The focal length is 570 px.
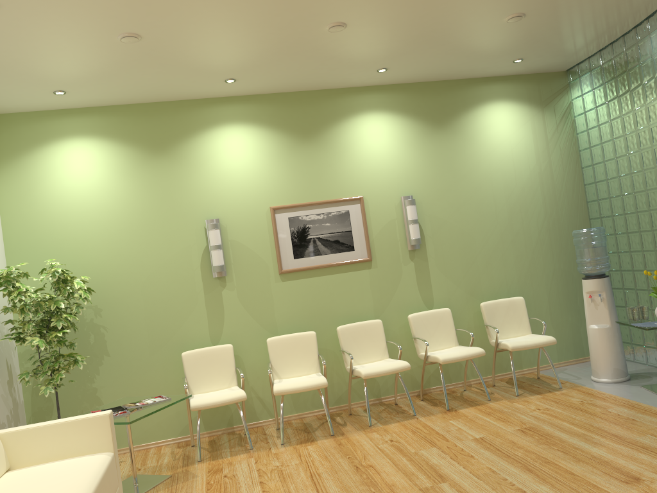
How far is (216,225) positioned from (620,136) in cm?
423

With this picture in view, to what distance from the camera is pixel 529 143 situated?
6483 millimetres

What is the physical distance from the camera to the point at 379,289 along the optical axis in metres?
6.03

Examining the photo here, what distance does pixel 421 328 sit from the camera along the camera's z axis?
5889 mm

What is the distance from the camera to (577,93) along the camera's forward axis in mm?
6490

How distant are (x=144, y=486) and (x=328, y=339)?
2.24 meters

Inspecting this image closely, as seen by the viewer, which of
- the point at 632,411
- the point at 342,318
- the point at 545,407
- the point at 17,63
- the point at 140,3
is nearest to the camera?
the point at 140,3

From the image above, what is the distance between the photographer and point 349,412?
18.5 feet

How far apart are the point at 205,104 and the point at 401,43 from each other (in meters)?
2.06

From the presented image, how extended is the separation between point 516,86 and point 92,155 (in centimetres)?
464

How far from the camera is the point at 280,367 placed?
5522 millimetres

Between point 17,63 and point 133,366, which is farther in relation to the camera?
point 133,366

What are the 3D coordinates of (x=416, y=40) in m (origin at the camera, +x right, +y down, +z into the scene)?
(0.77, -1.80, 4.97)

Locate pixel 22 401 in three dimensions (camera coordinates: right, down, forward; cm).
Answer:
(-282, 143, 524)

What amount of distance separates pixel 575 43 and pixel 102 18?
441 cm

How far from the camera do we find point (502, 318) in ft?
19.8

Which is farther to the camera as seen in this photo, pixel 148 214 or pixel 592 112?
pixel 592 112

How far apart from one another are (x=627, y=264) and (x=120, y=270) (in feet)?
17.1

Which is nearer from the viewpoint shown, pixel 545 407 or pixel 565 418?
pixel 565 418

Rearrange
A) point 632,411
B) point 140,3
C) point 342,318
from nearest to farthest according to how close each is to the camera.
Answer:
point 140,3 → point 632,411 → point 342,318

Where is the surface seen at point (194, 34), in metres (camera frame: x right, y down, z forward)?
(-0.99, -1.57, 4.22)

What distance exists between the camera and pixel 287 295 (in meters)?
5.83

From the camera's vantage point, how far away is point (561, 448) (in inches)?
159
